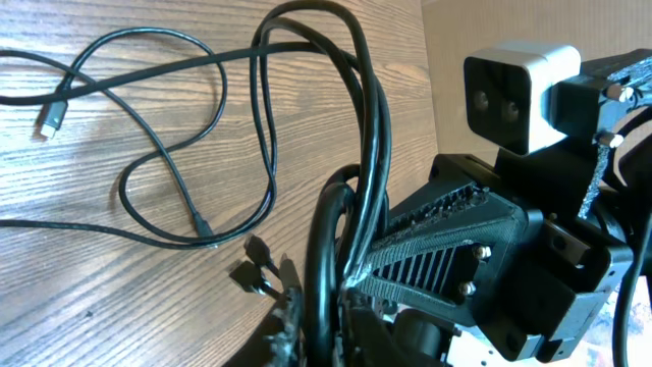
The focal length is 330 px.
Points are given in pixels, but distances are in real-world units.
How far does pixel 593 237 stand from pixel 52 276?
1.065 feet

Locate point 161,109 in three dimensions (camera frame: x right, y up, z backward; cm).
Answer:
(-15.0, 6.8, -30.0)

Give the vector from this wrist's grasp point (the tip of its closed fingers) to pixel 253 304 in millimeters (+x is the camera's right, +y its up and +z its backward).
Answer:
(-84, -104, -283)

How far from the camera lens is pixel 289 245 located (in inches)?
16.85

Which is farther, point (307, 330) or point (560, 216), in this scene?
point (560, 216)

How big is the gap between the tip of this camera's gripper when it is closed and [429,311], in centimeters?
8.5

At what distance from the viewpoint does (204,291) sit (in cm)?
32.9

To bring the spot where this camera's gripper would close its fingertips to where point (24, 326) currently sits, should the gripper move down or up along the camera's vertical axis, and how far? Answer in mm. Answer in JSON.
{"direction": "down", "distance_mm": 63}

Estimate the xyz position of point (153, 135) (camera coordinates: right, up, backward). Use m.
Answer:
(-0.153, 0.043, -0.290)

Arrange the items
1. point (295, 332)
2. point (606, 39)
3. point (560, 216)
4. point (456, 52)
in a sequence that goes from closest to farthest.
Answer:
point (295, 332) → point (560, 216) → point (606, 39) → point (456, 52)

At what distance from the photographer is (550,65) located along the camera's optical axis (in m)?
0.125

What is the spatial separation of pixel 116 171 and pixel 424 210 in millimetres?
246

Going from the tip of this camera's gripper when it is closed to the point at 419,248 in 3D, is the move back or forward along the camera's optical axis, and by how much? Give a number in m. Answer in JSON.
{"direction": "forward", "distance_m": 0.047}

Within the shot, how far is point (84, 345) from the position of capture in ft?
0.814

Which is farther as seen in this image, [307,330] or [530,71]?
[530,71]

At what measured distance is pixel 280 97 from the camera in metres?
0.421

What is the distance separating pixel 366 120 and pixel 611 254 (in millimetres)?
111

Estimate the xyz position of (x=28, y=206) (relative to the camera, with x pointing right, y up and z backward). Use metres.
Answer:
(-0.205, -0.015, -0.224)

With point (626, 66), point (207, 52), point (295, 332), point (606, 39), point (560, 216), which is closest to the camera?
point (295, 332)

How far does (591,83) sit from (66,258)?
0.326 metres

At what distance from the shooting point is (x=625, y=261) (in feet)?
0.419

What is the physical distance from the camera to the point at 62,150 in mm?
240

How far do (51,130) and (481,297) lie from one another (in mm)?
287

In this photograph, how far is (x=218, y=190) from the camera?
13.61 inches

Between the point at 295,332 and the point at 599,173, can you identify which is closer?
the point at 295,332

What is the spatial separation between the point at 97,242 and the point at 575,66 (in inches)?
12.50

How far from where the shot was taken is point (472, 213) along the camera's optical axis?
14.5cm
